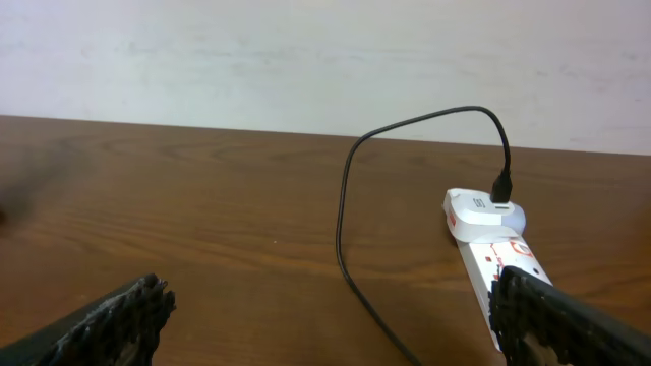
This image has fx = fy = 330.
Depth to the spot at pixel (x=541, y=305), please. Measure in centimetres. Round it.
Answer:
7 centimetres
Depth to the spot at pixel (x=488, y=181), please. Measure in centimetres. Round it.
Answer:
48 centimetres
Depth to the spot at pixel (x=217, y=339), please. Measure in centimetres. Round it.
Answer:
27 centimetres
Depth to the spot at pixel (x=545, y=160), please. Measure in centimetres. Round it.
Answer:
54 centimetres
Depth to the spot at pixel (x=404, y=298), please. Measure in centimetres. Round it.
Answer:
30 centimetres
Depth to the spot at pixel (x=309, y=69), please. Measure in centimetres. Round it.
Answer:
56 centimetres
